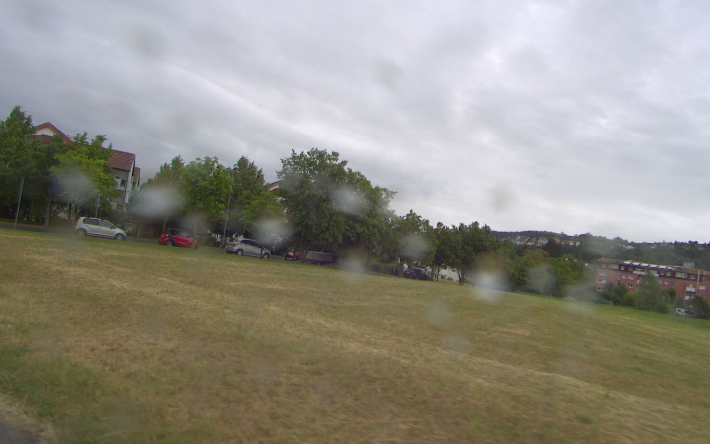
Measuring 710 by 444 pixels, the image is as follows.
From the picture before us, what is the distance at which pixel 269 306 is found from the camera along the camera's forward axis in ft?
30.5

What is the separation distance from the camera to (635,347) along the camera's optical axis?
12150 millimetres

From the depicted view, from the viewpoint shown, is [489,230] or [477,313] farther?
[489,230]

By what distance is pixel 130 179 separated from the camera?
58.9 meters

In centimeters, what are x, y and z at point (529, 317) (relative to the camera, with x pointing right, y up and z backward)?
(689, -362, -1739)

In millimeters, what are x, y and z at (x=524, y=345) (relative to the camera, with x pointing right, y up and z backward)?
(3600, -2513, -9322)

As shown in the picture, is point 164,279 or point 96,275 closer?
point 96,275

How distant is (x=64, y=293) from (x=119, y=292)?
34.5 inches

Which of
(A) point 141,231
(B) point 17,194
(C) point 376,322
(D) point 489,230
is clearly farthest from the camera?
(D) point 489,230

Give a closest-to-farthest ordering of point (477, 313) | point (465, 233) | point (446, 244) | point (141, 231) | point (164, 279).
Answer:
point (164, 279)
point (477, 313)
point (141, 231)
point (446, 244)
point (465, 233)

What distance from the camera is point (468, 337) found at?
9.27 m

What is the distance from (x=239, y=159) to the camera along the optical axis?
55265 millimetres

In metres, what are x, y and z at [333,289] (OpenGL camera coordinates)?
(-0.80, -2.44, -16.85)

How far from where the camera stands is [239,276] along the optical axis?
1649 cm

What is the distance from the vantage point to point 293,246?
60.7 meters

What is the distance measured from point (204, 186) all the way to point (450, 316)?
83.1 ft

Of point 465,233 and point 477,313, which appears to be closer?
point 477,313

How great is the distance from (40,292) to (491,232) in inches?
2457

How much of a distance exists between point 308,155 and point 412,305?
105 feet

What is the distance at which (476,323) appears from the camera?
12.3 m

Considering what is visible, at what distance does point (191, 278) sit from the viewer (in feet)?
42.2

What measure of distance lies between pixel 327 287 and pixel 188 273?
5163 mm

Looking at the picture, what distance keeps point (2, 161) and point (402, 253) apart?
3693 cm
